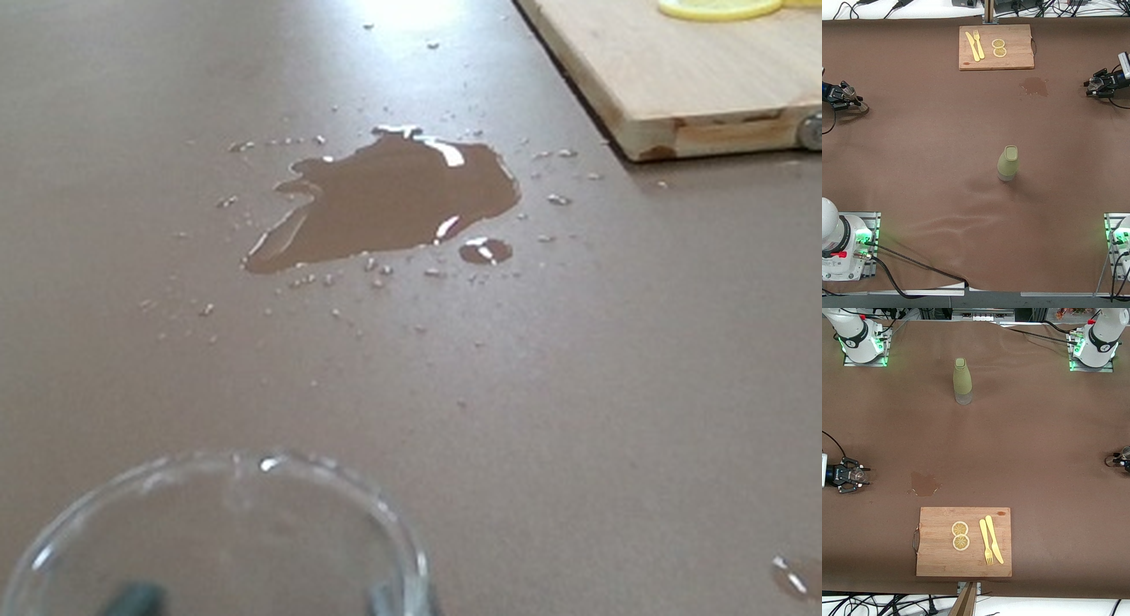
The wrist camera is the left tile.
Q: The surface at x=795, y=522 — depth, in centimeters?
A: The surface at x=795, y=522 sits 19 cm from the camera.
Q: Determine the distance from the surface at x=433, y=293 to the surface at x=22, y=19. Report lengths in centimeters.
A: Measured point to point, the surface at x=433, y=293 and the surface at x=22, y=19 are 57 cm apart.
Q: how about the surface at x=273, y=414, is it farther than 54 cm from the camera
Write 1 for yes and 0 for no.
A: 0
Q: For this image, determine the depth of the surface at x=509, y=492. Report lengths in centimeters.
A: The surface at x=509, y=492 lies at roughly 20 cm from the camera.
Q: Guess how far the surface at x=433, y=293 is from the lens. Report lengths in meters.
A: Relative to the camera, the surface at x=433, y=293 sits at a depth of 0.27 m.
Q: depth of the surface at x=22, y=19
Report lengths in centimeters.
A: The surface at x=22, y=19 has a depth from the camera of 68 cm.
